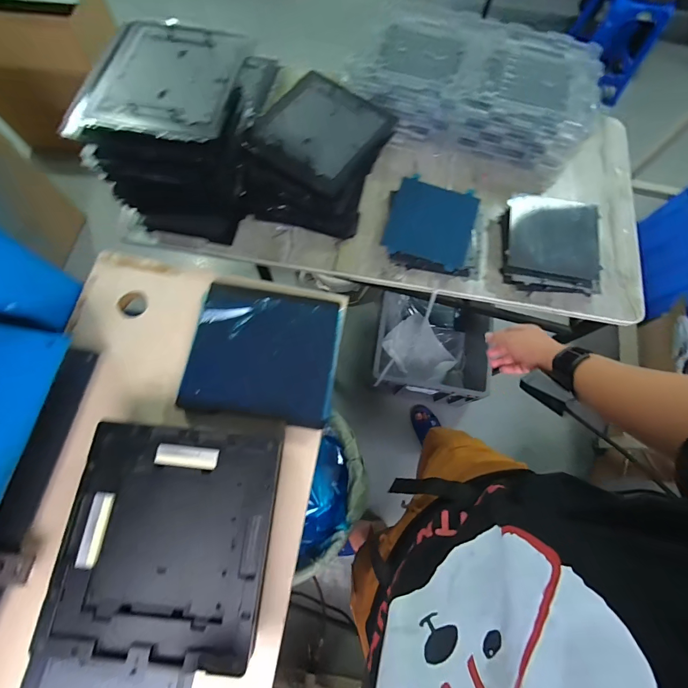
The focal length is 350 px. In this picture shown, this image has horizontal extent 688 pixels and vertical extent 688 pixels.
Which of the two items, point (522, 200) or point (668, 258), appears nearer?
point (522, 200)

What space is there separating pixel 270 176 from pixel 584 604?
0.79 metres

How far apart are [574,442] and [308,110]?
5.435 feet

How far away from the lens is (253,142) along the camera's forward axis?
722 millimetres

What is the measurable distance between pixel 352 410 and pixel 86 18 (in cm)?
186.8

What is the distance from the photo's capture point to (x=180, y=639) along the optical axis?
475mm

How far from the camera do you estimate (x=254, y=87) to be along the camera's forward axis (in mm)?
898

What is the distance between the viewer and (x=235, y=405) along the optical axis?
0.62 metres

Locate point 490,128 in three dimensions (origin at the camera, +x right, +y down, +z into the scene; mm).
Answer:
(344, -506, 812)

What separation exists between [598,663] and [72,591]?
0.64m

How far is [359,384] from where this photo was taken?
4.835ft

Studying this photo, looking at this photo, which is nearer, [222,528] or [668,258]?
[222,528]

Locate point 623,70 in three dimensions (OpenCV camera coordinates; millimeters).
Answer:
(1597, -1560, 1973)

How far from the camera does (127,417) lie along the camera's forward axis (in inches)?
23.58

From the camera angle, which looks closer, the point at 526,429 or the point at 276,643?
the point at 276,643

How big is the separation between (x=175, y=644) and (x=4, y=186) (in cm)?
190.4

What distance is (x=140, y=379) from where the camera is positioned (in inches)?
25.44

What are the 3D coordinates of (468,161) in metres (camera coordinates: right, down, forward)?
(0.316, -0.465, 0.881)

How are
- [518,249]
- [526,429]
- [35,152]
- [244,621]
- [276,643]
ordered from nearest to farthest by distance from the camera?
[244,621], [276,643], [518,249], [526,429], [35,152]

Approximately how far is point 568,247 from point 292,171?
636 mm

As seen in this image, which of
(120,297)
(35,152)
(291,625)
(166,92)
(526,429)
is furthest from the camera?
(35,152)

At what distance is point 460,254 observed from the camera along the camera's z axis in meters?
0.80

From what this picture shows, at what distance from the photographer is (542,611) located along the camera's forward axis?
0.21 m
